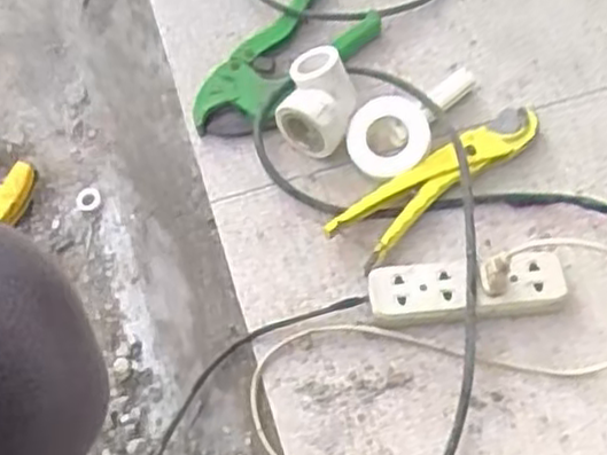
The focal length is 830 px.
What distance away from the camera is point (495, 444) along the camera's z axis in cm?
57.5

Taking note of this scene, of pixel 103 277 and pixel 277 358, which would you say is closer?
pixel 277 358

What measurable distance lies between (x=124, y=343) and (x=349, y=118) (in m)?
0.26

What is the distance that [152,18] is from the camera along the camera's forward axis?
800 millimetres

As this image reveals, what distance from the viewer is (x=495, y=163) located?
669 millimetres

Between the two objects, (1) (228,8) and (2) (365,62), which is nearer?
(2) (365,62)

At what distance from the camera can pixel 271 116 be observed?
703 millimetres

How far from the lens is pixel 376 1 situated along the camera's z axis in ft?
2.44

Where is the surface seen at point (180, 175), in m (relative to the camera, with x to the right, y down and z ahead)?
(-0.104, -0.044, 0.701)

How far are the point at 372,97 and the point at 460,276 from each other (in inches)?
6.67

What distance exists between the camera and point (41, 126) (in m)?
0.77

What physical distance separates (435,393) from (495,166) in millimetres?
194

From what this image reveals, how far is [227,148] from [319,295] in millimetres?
157

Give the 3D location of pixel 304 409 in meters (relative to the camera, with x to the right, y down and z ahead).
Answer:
(0.001, 0.132, 0.600)

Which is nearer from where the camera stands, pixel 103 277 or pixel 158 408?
pixel 158 408

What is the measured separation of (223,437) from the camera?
607 mm

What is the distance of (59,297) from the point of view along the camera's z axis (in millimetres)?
262

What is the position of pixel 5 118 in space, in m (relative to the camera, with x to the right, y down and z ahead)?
(-0.281, -0.103, 0.782)

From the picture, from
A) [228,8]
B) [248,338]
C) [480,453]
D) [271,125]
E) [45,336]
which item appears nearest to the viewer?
[45,336]

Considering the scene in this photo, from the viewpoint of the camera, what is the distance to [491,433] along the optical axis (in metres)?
0.58

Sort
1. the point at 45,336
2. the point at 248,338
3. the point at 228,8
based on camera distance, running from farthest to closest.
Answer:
the point at 228,8 > the point at 248,338 > the point at 45,336

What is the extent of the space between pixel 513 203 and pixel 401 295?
128 mm

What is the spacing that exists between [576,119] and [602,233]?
0.351ft
